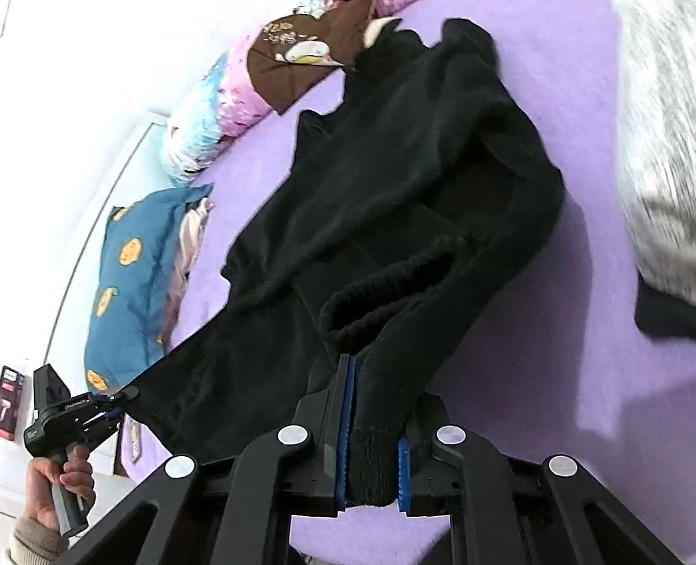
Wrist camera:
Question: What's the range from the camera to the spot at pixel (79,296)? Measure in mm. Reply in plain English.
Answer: From where the picture was taken, the spot at pixel (79,296) is about 1013 millimeters away.

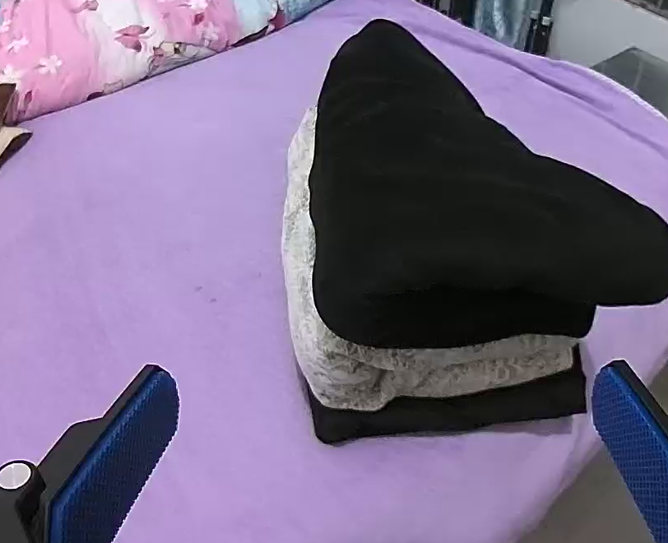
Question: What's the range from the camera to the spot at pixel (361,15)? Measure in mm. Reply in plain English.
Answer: From where the picture was taken, the spot at pixel (361,15) is about 1142 millimeters away.

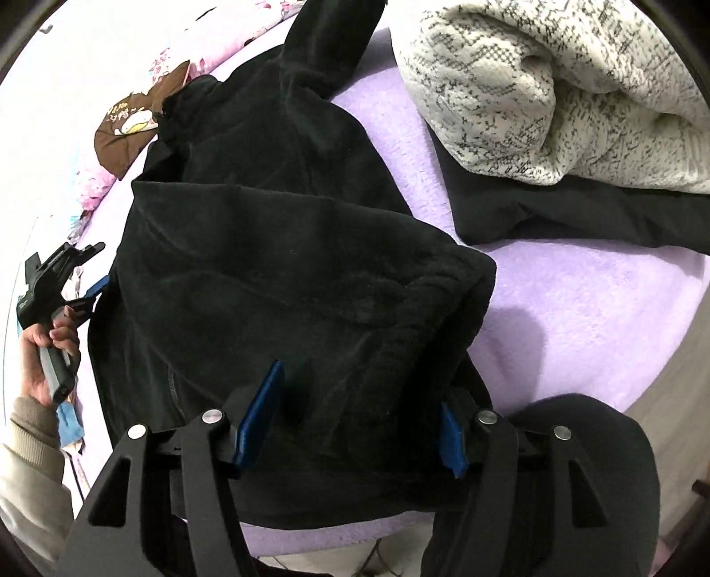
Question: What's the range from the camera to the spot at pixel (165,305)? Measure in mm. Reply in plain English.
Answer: From where the picture was taken, the spot at pixel (165,305) is about 171 millimeters away.

